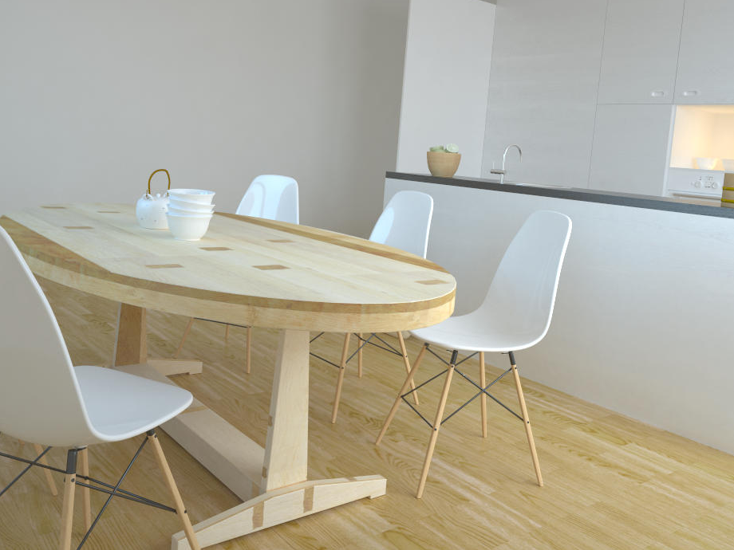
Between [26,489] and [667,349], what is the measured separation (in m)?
2.41

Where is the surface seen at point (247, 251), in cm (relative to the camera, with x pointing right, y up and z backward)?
(-36, 7, -215)

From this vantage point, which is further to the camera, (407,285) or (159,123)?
(159,123)

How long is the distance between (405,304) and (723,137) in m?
4.37

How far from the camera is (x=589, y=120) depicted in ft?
17.1

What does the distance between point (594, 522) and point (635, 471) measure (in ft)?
1.54

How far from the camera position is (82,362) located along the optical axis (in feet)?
10.8

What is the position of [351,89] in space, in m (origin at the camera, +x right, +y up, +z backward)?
(-0.15, 1.80, -6.74)

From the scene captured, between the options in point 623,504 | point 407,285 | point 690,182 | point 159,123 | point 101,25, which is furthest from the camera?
point 159,123

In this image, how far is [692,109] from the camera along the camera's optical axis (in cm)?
483

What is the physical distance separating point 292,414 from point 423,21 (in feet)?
13.7

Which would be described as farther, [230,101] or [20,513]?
[230,101]

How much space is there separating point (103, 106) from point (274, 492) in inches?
167

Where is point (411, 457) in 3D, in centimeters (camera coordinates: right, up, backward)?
(16, -64, -254)

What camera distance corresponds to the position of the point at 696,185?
4.63 metres

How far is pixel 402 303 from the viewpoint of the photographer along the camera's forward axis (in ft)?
5.21

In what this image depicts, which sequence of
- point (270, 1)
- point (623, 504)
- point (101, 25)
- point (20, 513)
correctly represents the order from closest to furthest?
point (20, 513), point (623, 504), point (101, 25), point (270, 1)

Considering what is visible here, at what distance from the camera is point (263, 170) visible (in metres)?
6.32

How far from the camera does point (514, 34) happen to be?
5724 mm

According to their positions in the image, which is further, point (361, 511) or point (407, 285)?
point (361, 511)

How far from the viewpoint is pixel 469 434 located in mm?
2780

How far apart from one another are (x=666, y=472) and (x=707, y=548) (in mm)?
512

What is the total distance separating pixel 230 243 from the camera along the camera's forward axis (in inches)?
90.3
